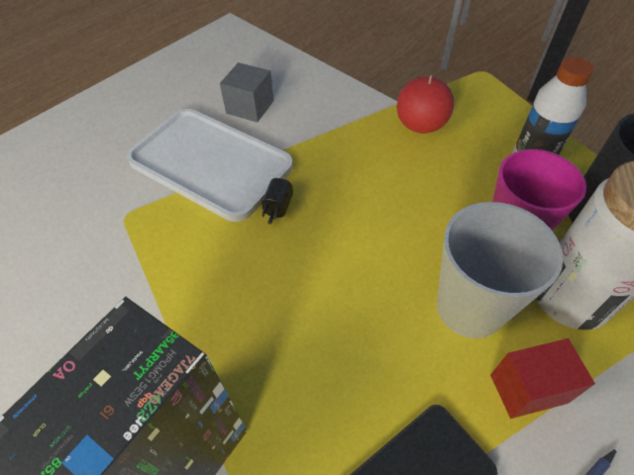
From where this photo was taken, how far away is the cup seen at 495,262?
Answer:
17.0 inches
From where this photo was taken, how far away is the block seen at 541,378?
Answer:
14.1 inches
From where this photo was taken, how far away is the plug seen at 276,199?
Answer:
19.4 inches
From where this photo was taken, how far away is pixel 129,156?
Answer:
22.0 inches
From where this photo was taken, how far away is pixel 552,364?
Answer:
14.3 inches
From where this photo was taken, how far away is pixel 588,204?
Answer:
14.2 inches
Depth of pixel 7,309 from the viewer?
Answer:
18.1 inches
